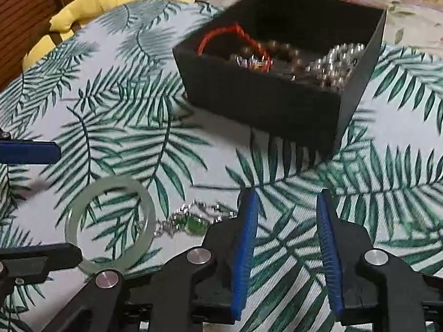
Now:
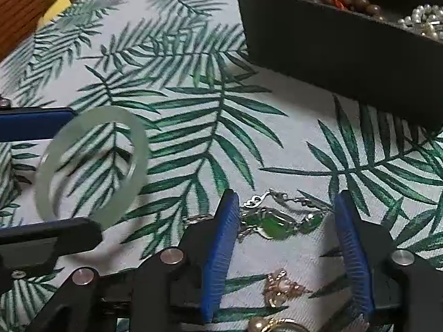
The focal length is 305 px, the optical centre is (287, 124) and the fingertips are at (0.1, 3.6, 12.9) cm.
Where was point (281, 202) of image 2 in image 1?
[202, 209]
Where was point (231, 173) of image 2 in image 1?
[170, 189]
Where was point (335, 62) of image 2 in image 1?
[246, 105]
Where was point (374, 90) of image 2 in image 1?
[279, 126]
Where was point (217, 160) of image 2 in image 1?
[161, 180]
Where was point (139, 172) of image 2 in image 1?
[106, 190]
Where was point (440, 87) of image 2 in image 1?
[325, 122]
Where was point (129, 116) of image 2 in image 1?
[100, 148]
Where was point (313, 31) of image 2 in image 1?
[227, 82]
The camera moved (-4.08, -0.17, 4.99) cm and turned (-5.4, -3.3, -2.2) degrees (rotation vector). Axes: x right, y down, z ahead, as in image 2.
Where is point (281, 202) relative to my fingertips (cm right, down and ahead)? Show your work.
Match in image 1: (202, 209)
Lens distortion: too large to triangulate
Estimated depth ≈ 13.6 cm
Right of the camera = (x - centre x) * depth / focal length = (281 - 287) * 13.6 / 305 = -0.3 cm
Down from the camera = (y - centre y) * depth / focal length = (202 - 124) * 13.6 / 305 = 3.5 cm
From the fingertips = (right, down, depth) - fingertips = (-0.3, 3.5, 13.6) - (0.1, 3.6, 12.9) = (-0.4, -0.1, 0.7) cm
Between the fingers? maybe
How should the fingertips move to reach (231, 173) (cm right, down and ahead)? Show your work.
Match in image 1: (170, 189)
Lens distortion: too large to triangulate
Estimated depth ≈ 14.7 cm
Right of the camera = (x - centre x) * depth / focal length = (231 - 287) * 14.7 / 305 = -2.7 cm
Down from the camera = (y - centre y) * depth / focal length = (173 - 124) * 14.7 / 305 = 2.4 cm
From the fingertips = (right, down, depth) - fingertips = (-2.7, 2.4, 14.7) - (0.1, 3.6, 12.9) = (-2.8, -1.2, 1.8) cm
Between the fingers? no
